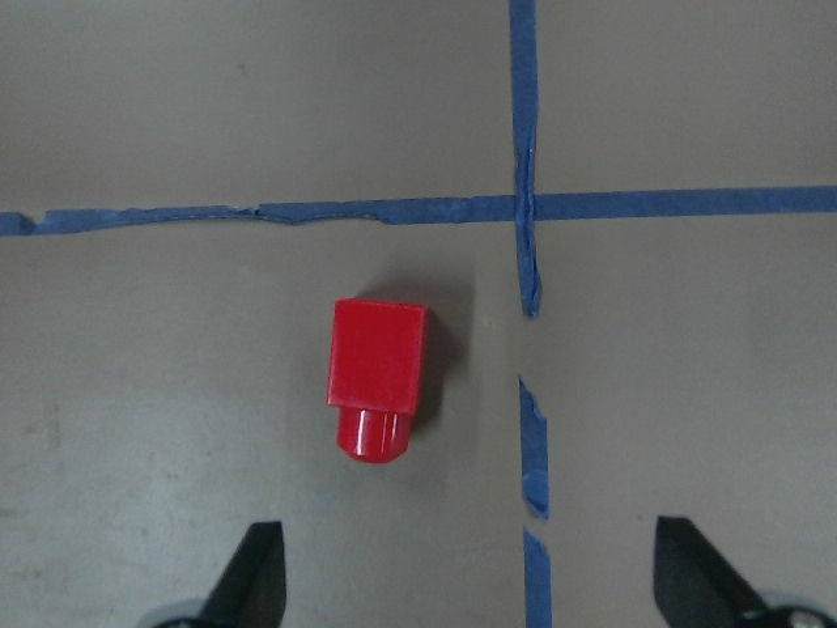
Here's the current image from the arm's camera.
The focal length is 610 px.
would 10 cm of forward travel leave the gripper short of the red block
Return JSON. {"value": false}
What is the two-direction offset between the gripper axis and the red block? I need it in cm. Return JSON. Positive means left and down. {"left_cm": 3, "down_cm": -5}
